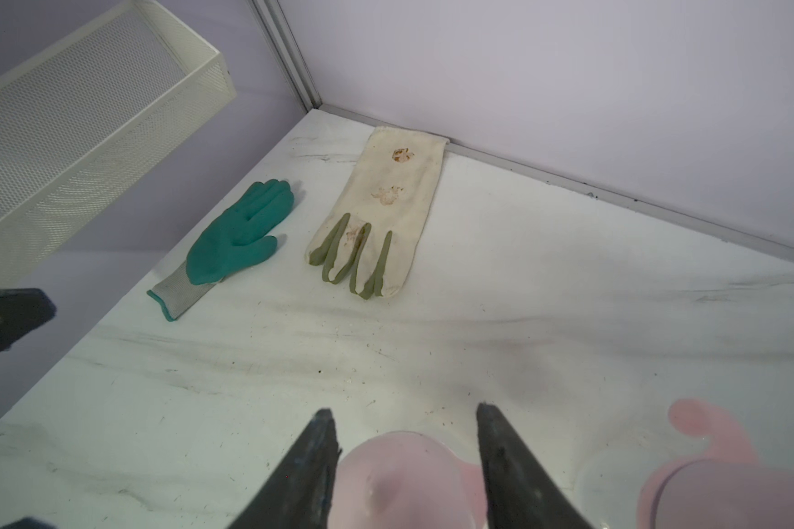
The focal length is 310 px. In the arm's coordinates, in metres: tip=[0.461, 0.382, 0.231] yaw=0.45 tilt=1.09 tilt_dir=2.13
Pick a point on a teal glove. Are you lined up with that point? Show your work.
Teal glove: pixel (237, 234)
Where the gripper would land, going straight down: (454, 461)
Error right in the image: about -0.278 m
Error up in the image: about 0.246 m
Image right, in the arm's axes = (cos(yaw), sin(yaw)) = (cos(0.45), sin(0.45)) = (0.900, 0.435)
Image up, in the arm's axes = (-sin(yaw), cos(yaw)) = (-0.435, 0.900)
Move = error right * image right + error up * image up = -0.278 * (0.900, 0.435) + 0.246 * (-0.435, 0.900) = (-0.357, 0.100) m
New position = tip + move = (0.461, 0.382) + (-0.357, 0.100) = (0.104, 0.482) m
Length of the move = sqrt((-0.357)^2 + 0.100^2) = 0.371 m
Lined up (within 0.02 m)? 0.371 >= 0.02, so no
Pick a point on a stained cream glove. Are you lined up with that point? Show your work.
Stained cream glove: pixel (383, 210)
Where the gripper would land, going straight down: (454, 461)
Error right in the image: about -0.070 m
Error up in the image: about 0.260 m
Image right, in the arm's axes = (cos(yaw), sin(yaw)) = (cos(0.45), sin(0.45)) = (0.900, 0.435)
Image up, in the arm's axes = (-sin(yaw), cos(yaw)) = (-0.435, 0.900)
Move = error right * image right + error up * image up = -0.070 * (0.900, 0.435) + 0.260 * (-0.435, 0.900) = (-0.176, 0.204) m
New position = tip + move = (0.461, 0.382) + (-0.176, 0.204) = (0.285, 0.586) m
Length of the move = sqrt((-0.176)^2 + 0.204^2) = 0.269 m
Lined up (within 0.02 m)? 0.269 >= 0.02, so no
